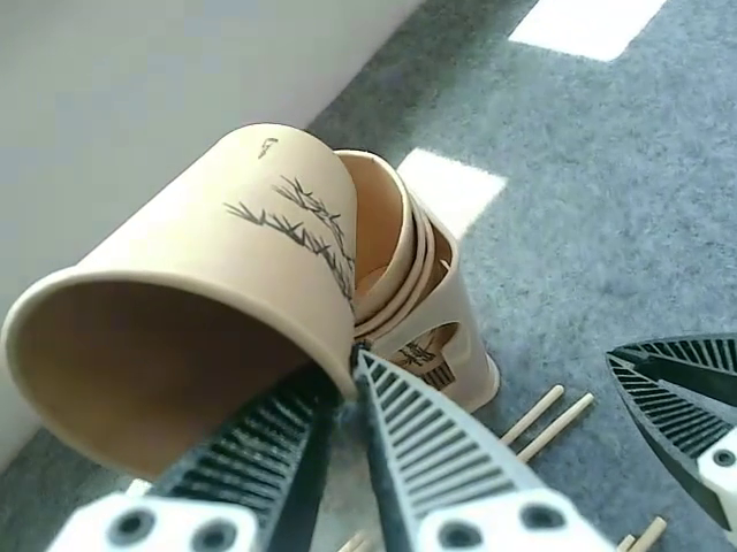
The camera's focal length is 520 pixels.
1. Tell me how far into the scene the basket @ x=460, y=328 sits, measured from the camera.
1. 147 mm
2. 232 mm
2
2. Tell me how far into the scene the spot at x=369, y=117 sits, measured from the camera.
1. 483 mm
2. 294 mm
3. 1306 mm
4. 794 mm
1
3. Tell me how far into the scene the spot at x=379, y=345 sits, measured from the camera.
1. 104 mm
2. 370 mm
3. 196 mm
3
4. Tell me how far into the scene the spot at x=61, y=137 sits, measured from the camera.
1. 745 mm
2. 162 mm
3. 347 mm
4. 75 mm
3
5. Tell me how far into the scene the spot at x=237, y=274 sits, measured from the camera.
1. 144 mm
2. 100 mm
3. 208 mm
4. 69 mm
2
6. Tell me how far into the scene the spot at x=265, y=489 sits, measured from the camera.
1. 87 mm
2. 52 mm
1
